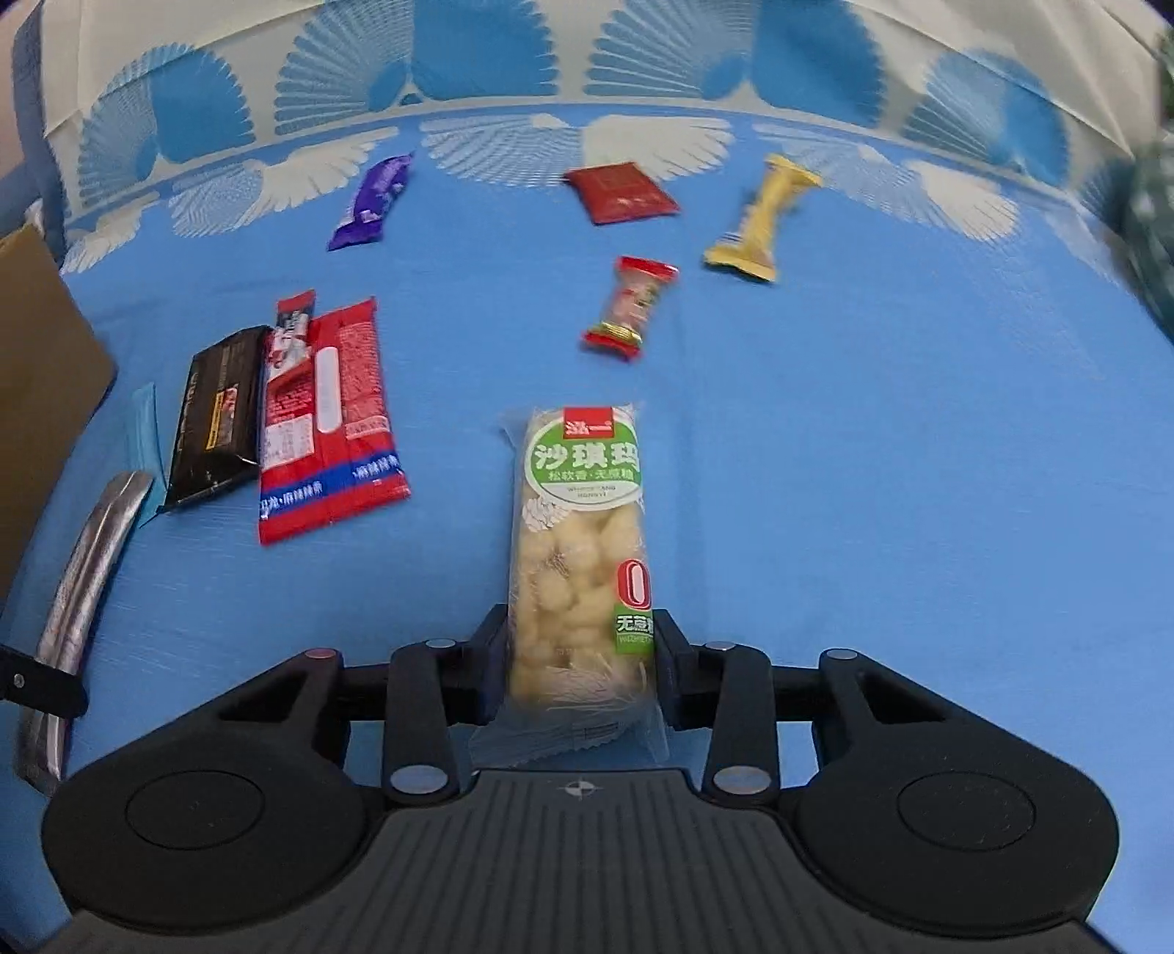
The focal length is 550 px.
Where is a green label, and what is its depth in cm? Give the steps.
Position in the image: (585, 460)
Edges: (525, 472), (639, 455)
Size in pixels = √((639 - 525)² + (472 - 455)²) = 115 px
Actual size ≈ 3.3 cm
Depth = focal length · actual size / size in pixels = 550 · 3.3 / 115 = 15.8 cm
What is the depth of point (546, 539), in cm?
14.2
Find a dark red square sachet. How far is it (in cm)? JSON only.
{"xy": [621, 191], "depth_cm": 30.6}
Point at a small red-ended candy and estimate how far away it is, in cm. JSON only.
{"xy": [629, 309], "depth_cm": 24.3}
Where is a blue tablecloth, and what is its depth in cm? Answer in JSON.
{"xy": [879, 476], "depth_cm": 19.3}
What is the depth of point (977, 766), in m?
0.05
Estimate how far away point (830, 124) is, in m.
0.38
